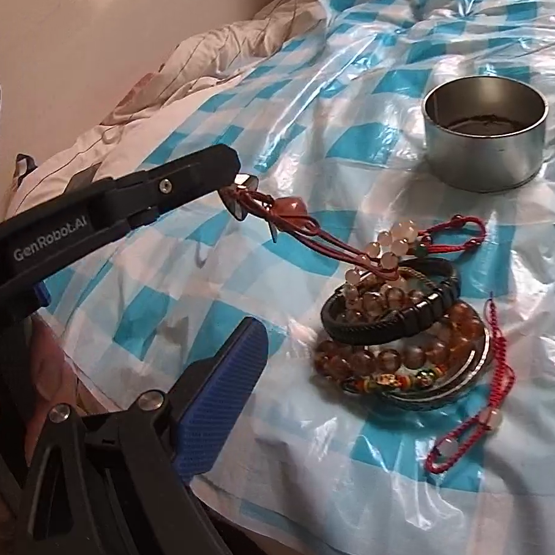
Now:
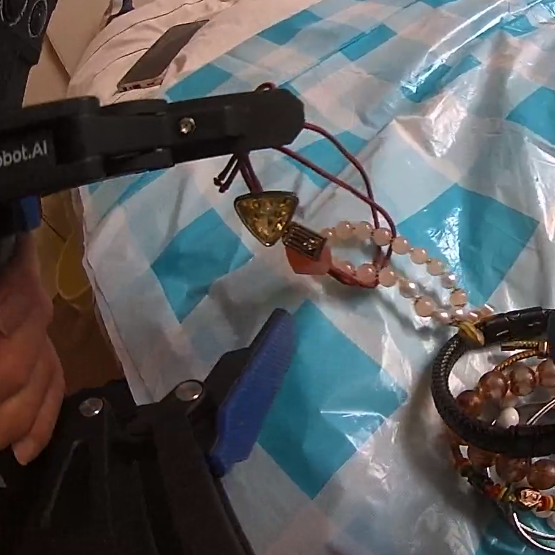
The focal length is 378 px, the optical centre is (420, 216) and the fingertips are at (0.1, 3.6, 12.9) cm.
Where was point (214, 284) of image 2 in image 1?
[159, 325]
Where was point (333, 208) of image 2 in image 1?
[220, 255]
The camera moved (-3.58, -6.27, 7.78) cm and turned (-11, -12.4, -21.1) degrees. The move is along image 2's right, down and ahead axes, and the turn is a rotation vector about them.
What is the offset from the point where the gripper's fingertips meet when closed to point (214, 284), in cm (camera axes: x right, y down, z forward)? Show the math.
Same point in image 1: (159, 325)
Lens distortion: large, but it has little effect on this depth
Corrected for the turn = (159, 325) rotated by (11, 12.4, 21.1) degrees = (261, 169)
Shift in y = 169 − 284 = -115 px
Pixels from centre = 169 − 216 = -47 px
Depth = (focal length × move down − pixels from centre × move ahead) ÷ shift = (378 × (-6.27) − (-47) × 7.78) ÷ (-115) = (-2370.06 − (-365.66)) ÷ (-115) = -2004.4 ÷ (-115) = 17.4 cm
Right of the camera ≈ -10.8 cm
Down from the camera ≈ 3.6 cm
From the fingertips = (right, down, depth) − fingertips = (-10.8, 3.6, 17.4) − (0.1, 3.6, 12.9) = (-10.9, 0.0, 4.5) cm
Would closing now pinch that exact spot? no
